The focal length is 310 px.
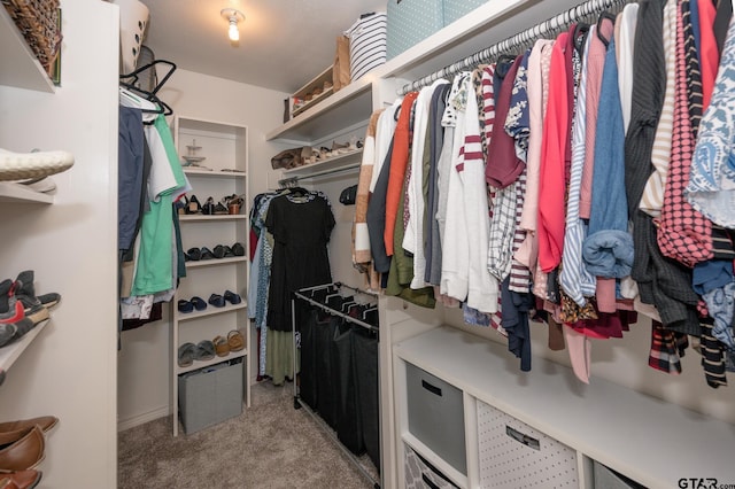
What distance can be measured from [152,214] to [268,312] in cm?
123

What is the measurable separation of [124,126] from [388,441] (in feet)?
5.54

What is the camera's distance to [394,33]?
1396 mm

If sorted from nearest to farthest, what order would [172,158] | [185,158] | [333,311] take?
[172,158] → [333,311] → [185,158]

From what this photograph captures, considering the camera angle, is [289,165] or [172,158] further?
[289,165]

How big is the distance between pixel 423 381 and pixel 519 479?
441 millimetres

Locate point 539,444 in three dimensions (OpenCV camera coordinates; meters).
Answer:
(0.52, 0.60, 0.95)

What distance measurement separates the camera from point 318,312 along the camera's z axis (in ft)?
6.82

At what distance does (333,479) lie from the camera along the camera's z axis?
1674 millimetres

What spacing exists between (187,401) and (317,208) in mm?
1553

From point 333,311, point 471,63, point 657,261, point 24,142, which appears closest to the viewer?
point 657,261

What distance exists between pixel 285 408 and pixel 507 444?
1.74 m

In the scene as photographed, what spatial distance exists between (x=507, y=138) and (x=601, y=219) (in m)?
0.30

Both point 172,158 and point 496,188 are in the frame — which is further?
point 172,158

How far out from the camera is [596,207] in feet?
2.09

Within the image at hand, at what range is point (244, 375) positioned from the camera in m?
2.37

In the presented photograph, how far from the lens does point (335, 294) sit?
7.38ft

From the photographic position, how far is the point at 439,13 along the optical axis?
119cm

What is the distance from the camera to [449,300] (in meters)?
1.07

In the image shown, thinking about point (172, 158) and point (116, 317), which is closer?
point (116, 317)

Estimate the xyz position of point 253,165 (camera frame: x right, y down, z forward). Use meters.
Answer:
(-0.95, -0.66, 2.63)

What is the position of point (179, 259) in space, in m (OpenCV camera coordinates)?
(-0.95, 0.08, 1.59)

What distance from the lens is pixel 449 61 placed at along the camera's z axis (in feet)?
4.38
